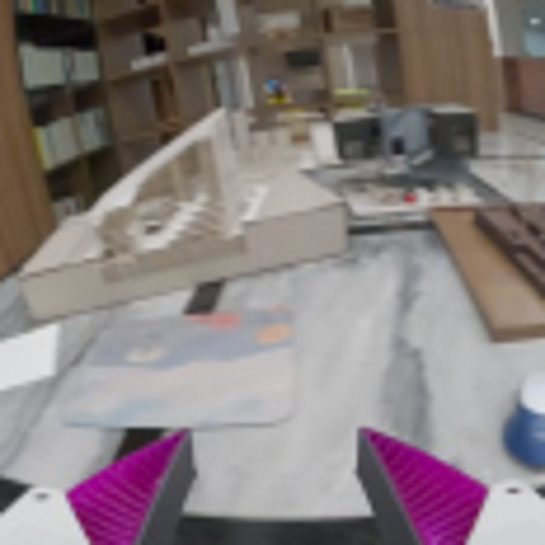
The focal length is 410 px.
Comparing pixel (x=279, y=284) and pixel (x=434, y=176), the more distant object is pixel (x=434, y=176).
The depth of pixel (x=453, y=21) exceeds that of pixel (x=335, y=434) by 194.5cm.
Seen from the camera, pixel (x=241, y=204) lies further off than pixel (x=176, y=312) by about 11.9cm.
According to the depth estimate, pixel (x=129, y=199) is 61.3cm from the camera.
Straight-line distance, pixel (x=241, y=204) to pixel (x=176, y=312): 22.8cm.
